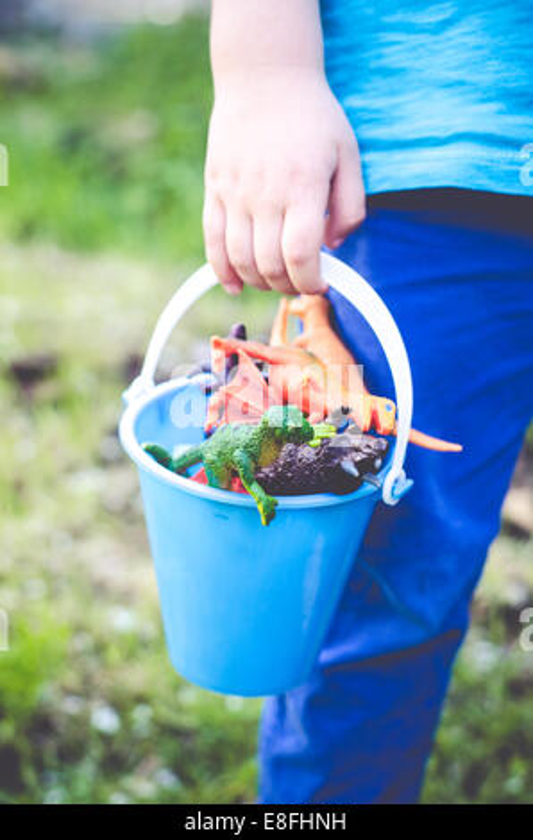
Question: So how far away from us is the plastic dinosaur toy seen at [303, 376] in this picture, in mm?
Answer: 635

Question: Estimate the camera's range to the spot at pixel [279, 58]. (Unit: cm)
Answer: 59.4

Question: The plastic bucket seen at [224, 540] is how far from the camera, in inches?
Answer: 24.6

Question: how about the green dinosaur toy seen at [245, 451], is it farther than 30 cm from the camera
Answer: Yes

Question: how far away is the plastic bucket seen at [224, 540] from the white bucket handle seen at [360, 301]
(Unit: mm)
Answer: 136

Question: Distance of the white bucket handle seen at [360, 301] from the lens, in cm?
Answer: 60.0

